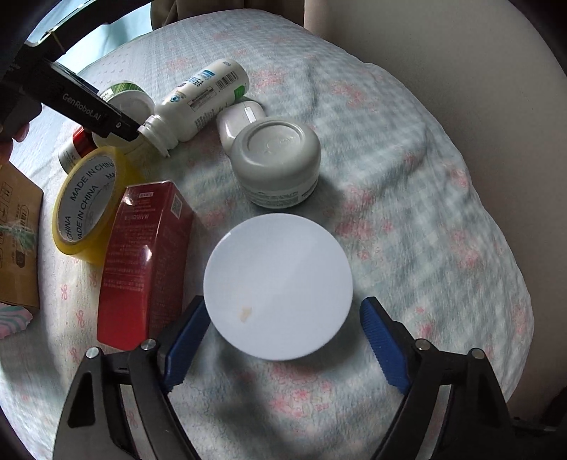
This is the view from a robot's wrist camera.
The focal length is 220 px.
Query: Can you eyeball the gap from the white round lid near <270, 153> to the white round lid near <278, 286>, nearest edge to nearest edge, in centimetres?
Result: 2
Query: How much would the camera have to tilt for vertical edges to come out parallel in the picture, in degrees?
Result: 69
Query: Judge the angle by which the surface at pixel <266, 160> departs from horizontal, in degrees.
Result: 6
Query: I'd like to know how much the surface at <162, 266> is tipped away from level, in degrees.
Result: 83
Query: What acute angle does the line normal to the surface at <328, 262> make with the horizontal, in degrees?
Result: 85
